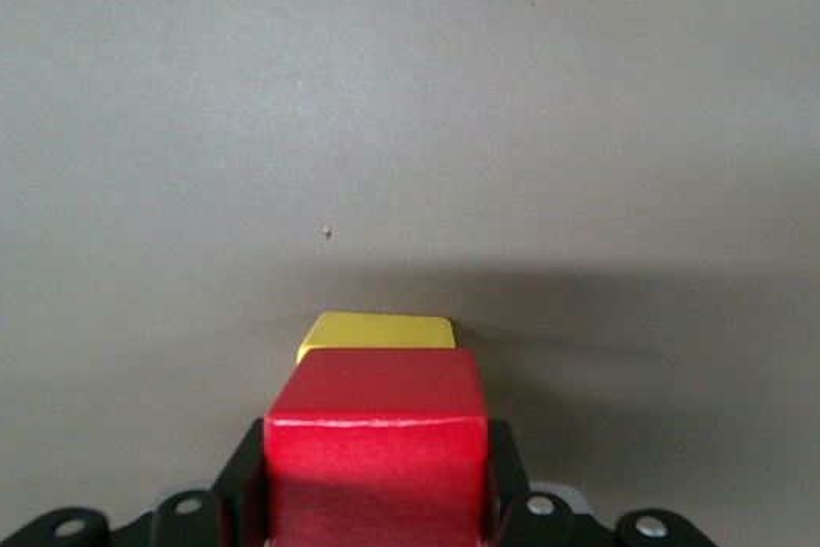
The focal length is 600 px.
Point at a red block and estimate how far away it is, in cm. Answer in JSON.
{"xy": [376, 443], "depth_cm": 13.9}
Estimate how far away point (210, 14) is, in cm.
22.1
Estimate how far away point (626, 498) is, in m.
0.237
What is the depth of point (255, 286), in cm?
22.9
